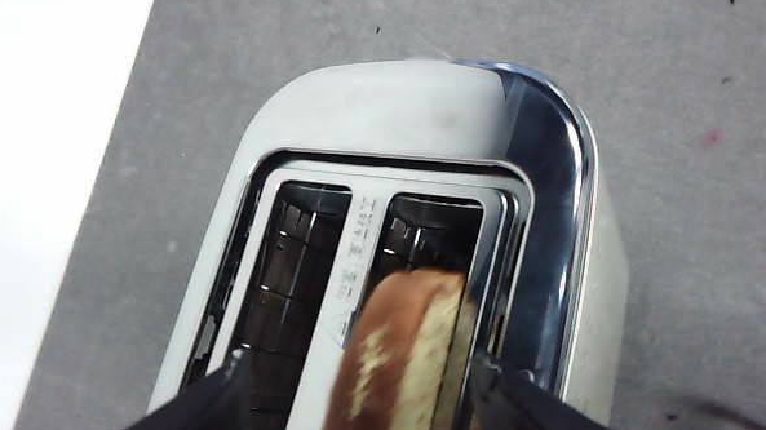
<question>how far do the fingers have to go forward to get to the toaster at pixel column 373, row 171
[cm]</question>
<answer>11.1 cm</answer>
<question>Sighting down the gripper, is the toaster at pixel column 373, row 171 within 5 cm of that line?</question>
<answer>Yes</answer>
